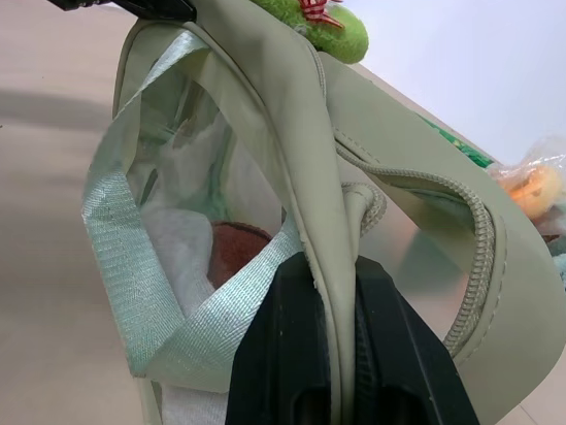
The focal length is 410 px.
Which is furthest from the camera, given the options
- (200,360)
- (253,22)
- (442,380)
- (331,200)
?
(253,22)

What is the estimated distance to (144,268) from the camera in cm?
16.3

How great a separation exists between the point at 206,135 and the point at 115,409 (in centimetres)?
13.8

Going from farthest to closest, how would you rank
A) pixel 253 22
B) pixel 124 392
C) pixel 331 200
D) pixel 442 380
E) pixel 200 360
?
pixel 124 392
pixel 253 22
pixel 200 360
pixel 331 200
pixel 442 380

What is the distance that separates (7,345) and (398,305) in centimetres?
19.7

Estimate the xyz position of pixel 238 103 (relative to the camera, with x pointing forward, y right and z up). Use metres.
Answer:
(0.142, -0.015, 0.038)

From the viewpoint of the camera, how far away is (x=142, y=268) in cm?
16.3

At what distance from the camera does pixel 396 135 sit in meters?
0.13

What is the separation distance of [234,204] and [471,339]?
0.17 metres

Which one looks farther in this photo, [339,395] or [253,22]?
[253,22]

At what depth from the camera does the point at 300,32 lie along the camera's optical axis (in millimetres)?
180

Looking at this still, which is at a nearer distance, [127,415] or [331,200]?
[331,200]

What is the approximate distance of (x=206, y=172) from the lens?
22.9 centimetres

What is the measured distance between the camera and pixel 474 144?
2.189 ft

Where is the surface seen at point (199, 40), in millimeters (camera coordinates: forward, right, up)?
(172, -35, 73)

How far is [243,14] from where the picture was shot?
152mm

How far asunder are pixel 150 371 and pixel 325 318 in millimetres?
93

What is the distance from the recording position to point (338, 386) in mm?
65

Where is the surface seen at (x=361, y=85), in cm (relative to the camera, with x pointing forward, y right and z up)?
(14.6, 2.8, 4.6)

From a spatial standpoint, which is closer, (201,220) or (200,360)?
(200,360)

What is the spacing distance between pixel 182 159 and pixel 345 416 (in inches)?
6.86

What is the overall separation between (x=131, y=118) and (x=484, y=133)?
0.62 metres

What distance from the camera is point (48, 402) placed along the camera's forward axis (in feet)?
0.56
